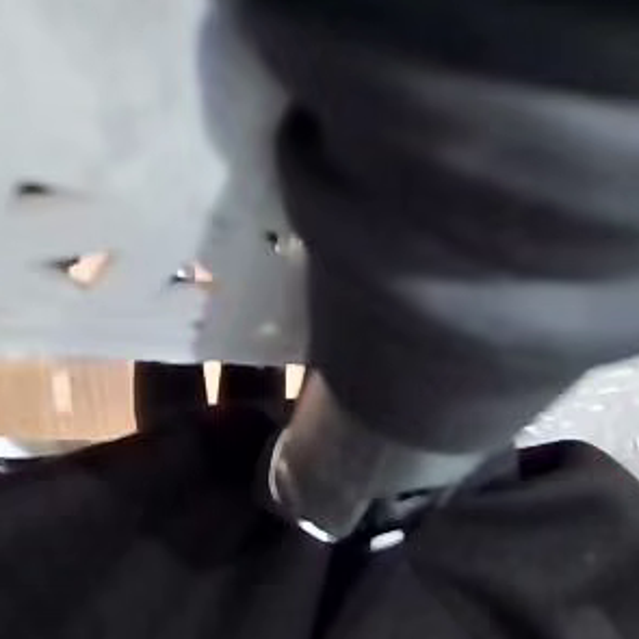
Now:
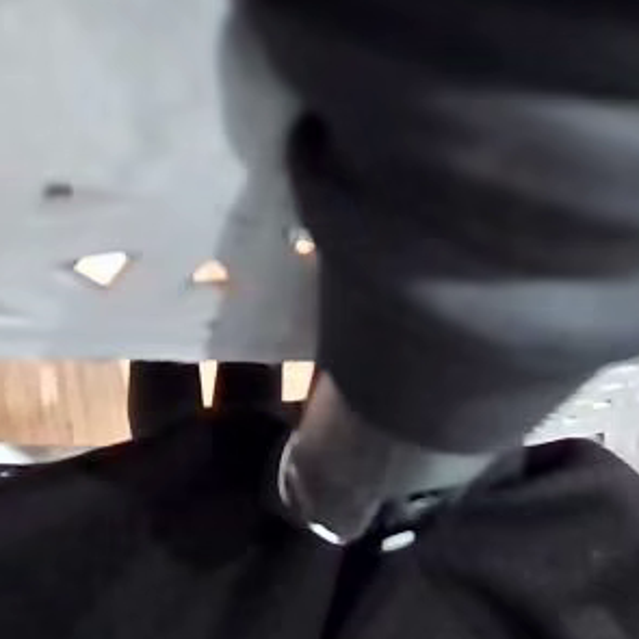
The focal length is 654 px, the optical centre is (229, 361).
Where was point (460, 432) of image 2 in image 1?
on the gripper
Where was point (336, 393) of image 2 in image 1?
on the gripper
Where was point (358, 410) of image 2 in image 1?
on the gripper
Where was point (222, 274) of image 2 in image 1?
moved
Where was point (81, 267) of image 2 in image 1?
moved
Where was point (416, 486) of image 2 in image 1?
on the gripper
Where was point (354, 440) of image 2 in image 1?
on the gripper
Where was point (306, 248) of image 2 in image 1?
moved
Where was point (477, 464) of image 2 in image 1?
on the gripper
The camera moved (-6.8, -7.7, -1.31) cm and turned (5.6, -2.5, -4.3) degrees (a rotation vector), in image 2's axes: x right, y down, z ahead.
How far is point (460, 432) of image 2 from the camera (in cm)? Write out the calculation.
In image 1: it moves with the camera, so can't triangulate
Depth: about 7.7 cm
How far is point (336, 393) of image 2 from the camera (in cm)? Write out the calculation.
In image 1: it moves with the camera, so can't triangulate
Depth: about 8.2 cm
